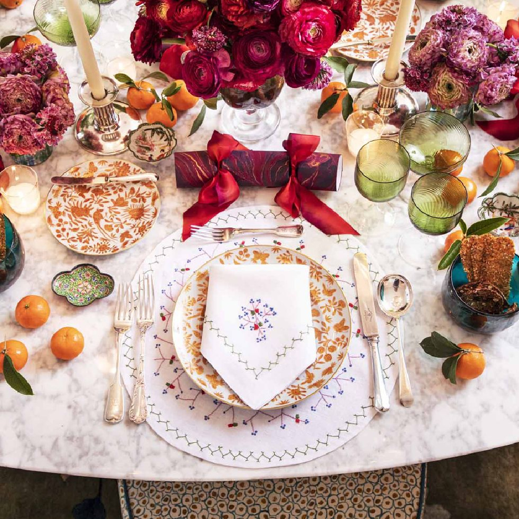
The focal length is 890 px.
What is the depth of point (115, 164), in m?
1.45
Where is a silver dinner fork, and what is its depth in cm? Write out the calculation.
Location: (143, 325)
Edge pixels: (137, 423), (147, 276)
Size in pixels = √((147 - 137)² + (423 - 276)²) = 147 px
True size ≈ 21.5 cm
Distance from the camera = focal length × true size / size in pixels = 890 × 21.5 / 147 = 130.2 cm
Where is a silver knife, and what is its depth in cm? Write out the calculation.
Location: (370, 327)
Edge pixels: (358, 252), (383, 411)
Size in pixels = √((383 - 358)² + (411 - 252)²) = 161 px
True size ≈ 23.3 cm
Distance from the camera = focal length × true size / size in pixels = 890 × 23.3 / 161 = 128.8 cm
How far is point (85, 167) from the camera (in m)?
1.44
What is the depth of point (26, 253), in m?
1.38
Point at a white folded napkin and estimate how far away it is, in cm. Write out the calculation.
Location: (259, 328)
Edge pixels: (258, 408), (259, 265)
Size in pixels = √((259 - 258)² + (408 - 265)²) = 143 px
True size ≈ 20.4 cm
Distance from the camera = focal length × true size / size in pixels = 890 × 20.4 / 143 = 127.0 cm
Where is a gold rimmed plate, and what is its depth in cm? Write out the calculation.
Location: (322, 316)
Edge pixels: (172, 326), (350, 326)
Size in pixels = 350 - 172 = 178 px
True size ≈ 25.6 cm
Distance from the camera = focal length × true size / size in pixels = 890 × 25.6 / 178 = 128.0 cm
